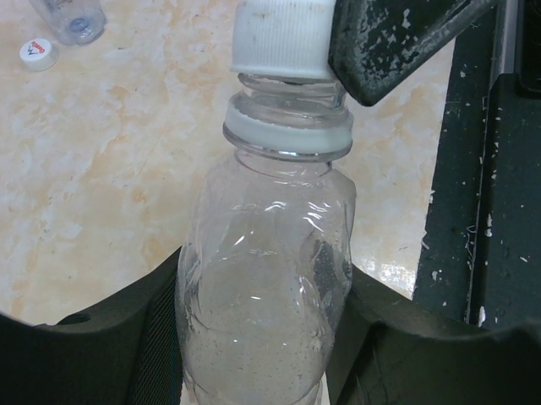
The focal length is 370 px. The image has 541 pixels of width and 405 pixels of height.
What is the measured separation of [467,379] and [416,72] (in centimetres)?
31.7

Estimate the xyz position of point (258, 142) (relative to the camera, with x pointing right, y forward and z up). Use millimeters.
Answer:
(-3, 83, 14)

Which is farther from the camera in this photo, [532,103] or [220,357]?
[532,103]

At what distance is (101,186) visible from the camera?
11.17 inches

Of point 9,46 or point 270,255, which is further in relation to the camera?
point 9,46

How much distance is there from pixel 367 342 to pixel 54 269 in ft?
0.80

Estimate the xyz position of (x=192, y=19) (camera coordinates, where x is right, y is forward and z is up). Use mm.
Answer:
(-79, 365, 185)

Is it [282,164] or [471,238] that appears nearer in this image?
[282,164]

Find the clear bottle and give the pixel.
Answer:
(265, 278)

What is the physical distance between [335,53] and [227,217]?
44 millimetres

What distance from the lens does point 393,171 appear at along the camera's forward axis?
279 millimetres

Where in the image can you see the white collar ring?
(287, 126)

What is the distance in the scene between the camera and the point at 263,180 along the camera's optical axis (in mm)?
88

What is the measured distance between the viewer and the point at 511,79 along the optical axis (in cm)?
30.9

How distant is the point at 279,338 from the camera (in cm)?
8.8

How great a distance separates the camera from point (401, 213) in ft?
0.87

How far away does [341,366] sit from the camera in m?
0.11

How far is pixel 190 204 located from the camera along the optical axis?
0.27 m

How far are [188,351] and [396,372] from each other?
0.05 metres
